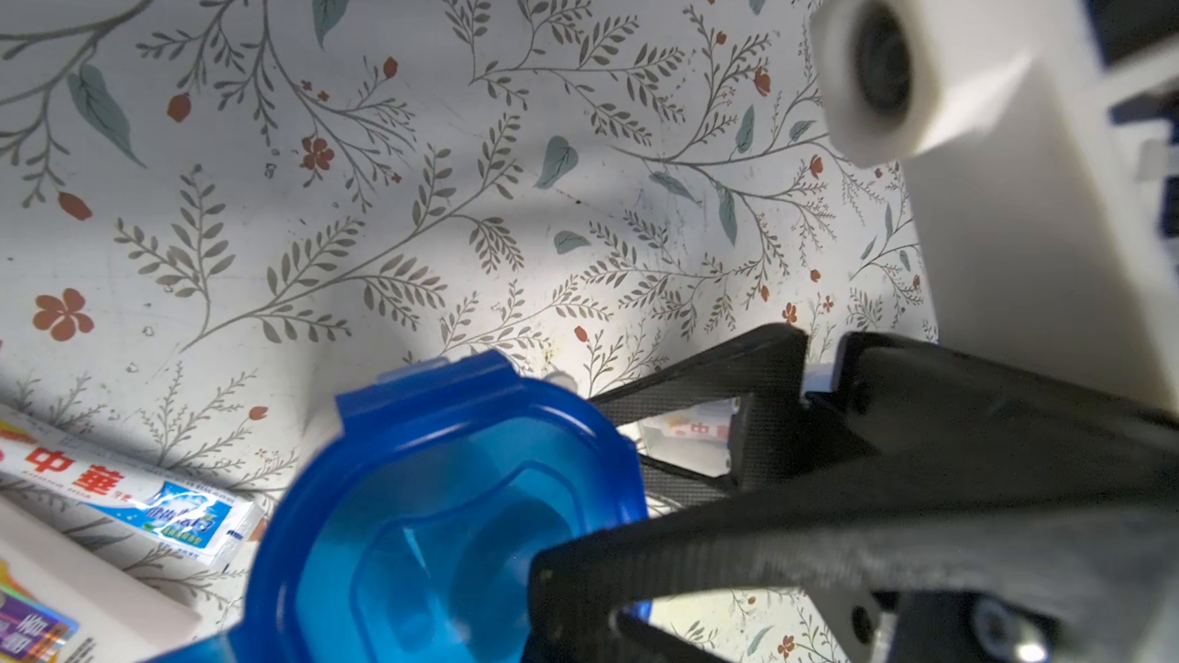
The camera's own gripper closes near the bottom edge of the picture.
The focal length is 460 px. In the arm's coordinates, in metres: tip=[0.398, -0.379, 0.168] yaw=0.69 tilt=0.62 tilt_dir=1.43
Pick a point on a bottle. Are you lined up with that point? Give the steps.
Bottle: at (46, 621)
Spot straight below the gripper: (403, 483)
Gap right in the picture ≈ -0.119 m
Gap up in the picture ≈ -0.023 m
Picture right, in the arm's axes = (cos(yaw), sin(yaw)) = (cos(0.69), sin(0.69)) = (0.771, 0.637)
Picture up, in the arm's axes = (-sin(yaw), cos(yaw)) = (-0.637, 0.771)
Move = gap right * picture right + gap up * picture up = -0.119 * (0.771, 0.637) + (-0.023) * (-0.637, 0.771) = (-0.077, -0.094) m
Goal = tip + move = (0.398, -0.379) + (-0.077, -0.094) = (0.321, -0.473) m
Length of the move = sqrt((-0.077)^2 + (-0.094)^2) = 0.122 m
Lined up (within 0.02 m)? 0.122 >= 0.02, so no
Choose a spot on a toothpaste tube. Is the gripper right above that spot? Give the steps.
Toothpaste tube: at (193, 515)
Spot straight below the gripper: (403, 483)
Gap right in the picture ≈ -0.082 m
Gap up in the picture ≈ -0.001 m
Picture right, in the arm's axes = (cos(yaw), sin(yaw)) = (cos(0.69), sin(0.69)) = (0.771, 0.637)
Picture up, in the arm's axes = (-sin(yaw), cos(yaw)) = (-0.637, 0.771)
Move = gap right * picture right + gap up * picture up = -0.082 * (0.771, 0.637) + (-0.001) * (-0.637, 0.771) = (-0.063, -0.053) m
Goal = tip + move = (0.398, -0.379) + (-0.063, -0.053) = (0.335, -0.432) m
Length of the move = sqrt((-0.063)^2 + (-0.053)^2) = 0.082 m
Lined up (within 0.02 m)? 0.082 >= 0.02, so no
